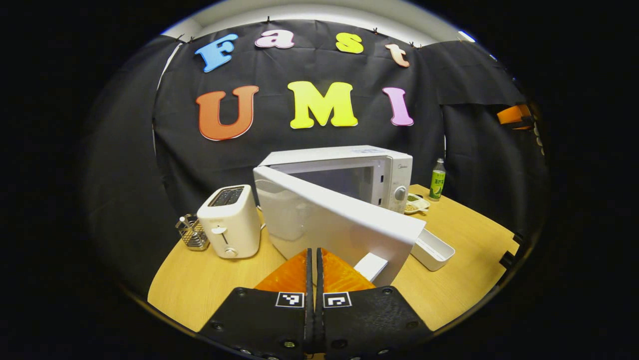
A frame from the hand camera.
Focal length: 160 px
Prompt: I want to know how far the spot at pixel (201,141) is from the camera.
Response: From the lens, the spot at pixel (201,141) is about 21.9 in away.

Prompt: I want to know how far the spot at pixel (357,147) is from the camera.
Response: From the lens, the spot at pixel (357,147) is about 22.2 in away.

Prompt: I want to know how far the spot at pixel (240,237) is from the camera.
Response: From the lens, the spot at pixel (240,237) is about 12.4 in away.

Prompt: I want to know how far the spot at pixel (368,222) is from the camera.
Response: From the lens, the spot at pixel (368,222) is about 4.9 in away.

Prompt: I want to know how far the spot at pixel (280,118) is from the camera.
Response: From the lens, the spot at pixel (280,118) is about 26.2 in away.

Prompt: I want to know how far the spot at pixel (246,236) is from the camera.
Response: From the lens, the spot at pixel (246,236) is about 13.0 in away.

